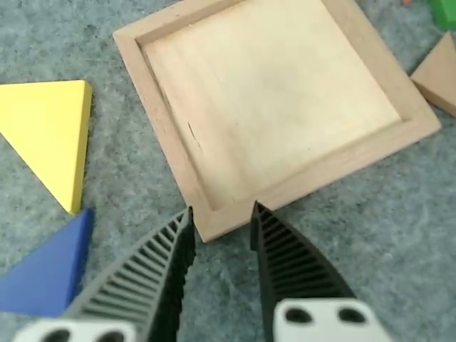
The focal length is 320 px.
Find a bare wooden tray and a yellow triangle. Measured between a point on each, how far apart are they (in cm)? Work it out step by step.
Bare wooden tray: at (273, 97), depth ~ 15.2 cm
Yellow triangle: at (45, 115), depth ~ 15.7 cm
Offset across the image ~ 11.0 cm
Depth offset = 15.7 - 15.2 = 0.5 cm
Distance = sqrt(offset across the image**2 + depth offset**2) = sqrt(11.0**2 + 0.5**2) = 11.0 cm
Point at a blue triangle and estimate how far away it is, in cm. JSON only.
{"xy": [41, 285], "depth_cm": 13.5}
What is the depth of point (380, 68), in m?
0.15
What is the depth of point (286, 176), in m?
0.14
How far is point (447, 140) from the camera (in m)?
0.14
